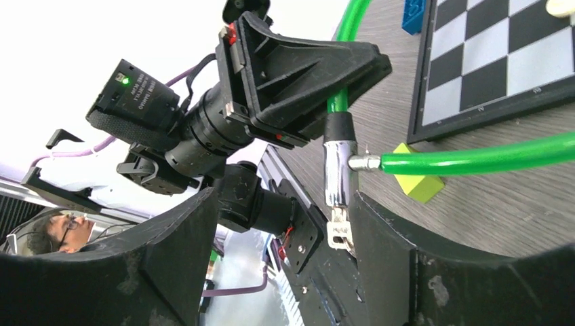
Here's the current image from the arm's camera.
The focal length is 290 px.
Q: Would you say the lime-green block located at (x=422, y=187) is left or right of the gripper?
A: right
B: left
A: A
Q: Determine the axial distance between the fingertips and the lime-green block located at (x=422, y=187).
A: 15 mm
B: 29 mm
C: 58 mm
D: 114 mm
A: C
